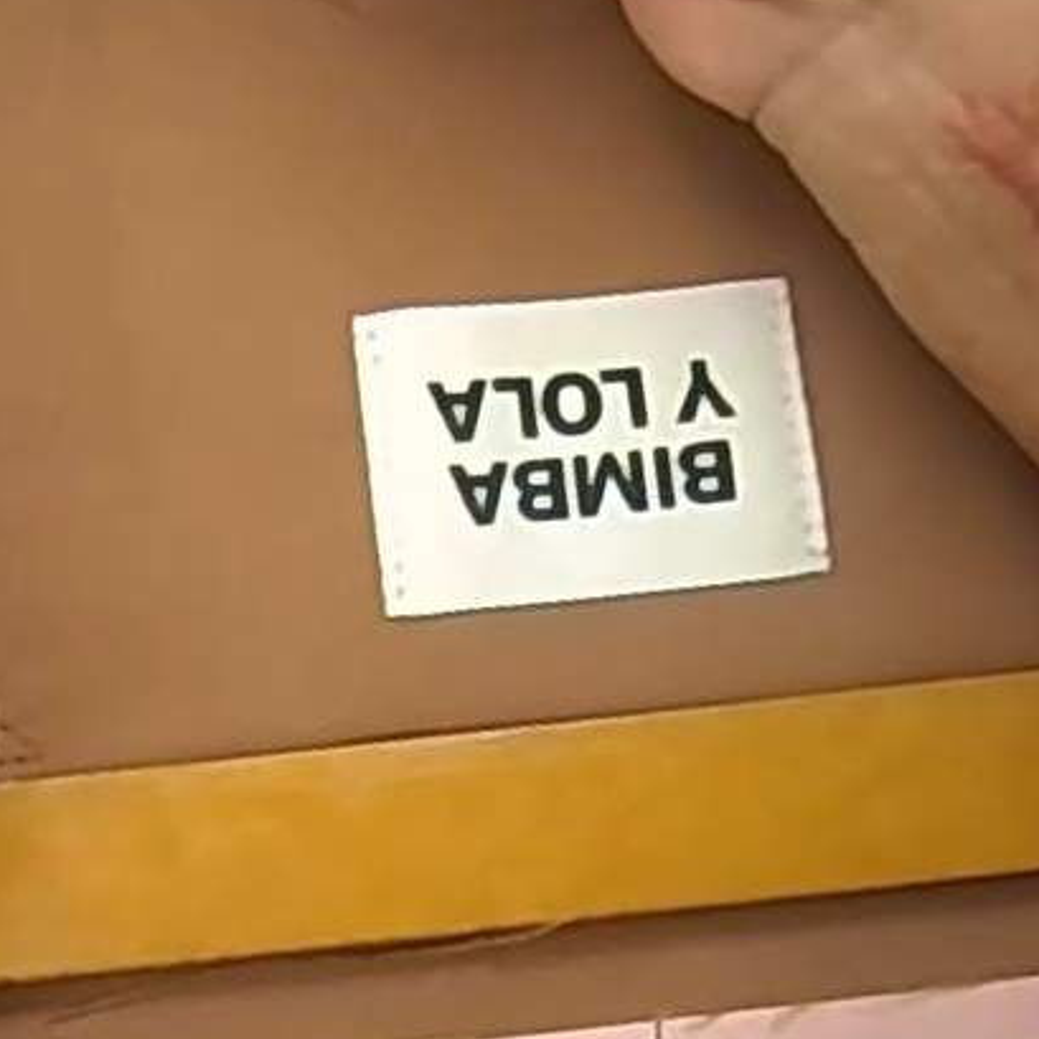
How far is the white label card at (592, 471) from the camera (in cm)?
23.0
